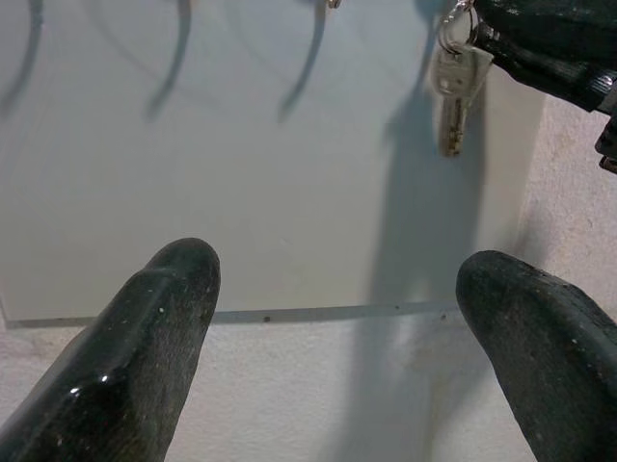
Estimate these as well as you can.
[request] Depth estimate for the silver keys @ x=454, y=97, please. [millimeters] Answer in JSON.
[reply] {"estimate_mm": 193}
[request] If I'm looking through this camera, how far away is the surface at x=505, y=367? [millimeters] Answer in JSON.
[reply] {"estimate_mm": 82}
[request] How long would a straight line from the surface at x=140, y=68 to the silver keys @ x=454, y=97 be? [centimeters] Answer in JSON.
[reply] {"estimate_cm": 15.0}
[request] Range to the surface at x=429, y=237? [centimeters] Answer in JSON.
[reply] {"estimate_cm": 22.6}
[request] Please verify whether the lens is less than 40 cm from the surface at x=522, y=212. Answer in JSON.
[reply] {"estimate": true}
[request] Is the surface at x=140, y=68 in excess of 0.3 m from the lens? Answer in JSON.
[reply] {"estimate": false}
